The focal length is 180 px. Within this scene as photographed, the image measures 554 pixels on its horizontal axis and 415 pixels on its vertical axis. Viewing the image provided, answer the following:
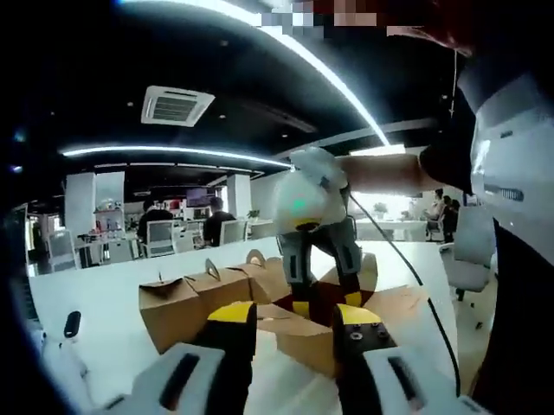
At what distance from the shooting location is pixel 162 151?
124.44 inches

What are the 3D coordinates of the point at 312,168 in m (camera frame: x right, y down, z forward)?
(0.020, -0.051, 0.165)

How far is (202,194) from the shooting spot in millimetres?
2895

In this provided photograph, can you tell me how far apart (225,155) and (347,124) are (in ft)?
9.160

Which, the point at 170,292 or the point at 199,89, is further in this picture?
the point at 199,89

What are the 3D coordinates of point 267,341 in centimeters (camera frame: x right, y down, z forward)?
(-3.5, 18.2, 23.7)

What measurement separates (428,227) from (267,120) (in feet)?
11.470

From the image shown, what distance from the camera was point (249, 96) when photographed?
6.843 ft

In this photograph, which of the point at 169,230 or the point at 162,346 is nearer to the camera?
the point at 162,346

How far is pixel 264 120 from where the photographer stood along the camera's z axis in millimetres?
2882

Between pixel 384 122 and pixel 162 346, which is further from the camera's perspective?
pixel 384 122

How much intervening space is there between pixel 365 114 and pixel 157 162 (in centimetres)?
477.2

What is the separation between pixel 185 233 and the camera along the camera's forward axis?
2.672 meters

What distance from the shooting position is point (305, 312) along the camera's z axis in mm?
204

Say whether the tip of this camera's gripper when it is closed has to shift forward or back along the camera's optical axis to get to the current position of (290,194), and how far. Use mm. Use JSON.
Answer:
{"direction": "forward", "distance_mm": 42}

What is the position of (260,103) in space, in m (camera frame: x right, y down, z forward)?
(-0.451, -1.808, 2.316)

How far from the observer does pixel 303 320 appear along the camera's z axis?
0.164m

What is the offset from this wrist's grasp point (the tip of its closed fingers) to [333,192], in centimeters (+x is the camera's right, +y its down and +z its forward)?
(4.4, -7.9, 4.5)

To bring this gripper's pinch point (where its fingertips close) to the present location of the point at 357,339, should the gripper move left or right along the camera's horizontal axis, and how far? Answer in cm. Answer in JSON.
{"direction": "right", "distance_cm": 3.3}

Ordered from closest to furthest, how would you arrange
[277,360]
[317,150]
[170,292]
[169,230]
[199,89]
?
[317,150] → [277,360] → [170,292] → [199,89] → [169,230]

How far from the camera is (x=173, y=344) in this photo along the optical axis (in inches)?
7.12

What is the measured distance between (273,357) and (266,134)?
3858mm

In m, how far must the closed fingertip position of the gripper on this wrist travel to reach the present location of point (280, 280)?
0.142

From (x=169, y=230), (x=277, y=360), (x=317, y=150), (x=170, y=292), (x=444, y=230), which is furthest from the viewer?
(x=444, y=230)

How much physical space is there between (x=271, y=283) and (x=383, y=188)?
23.3 cm

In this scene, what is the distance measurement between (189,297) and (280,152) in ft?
15.568

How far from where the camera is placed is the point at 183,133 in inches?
103.67
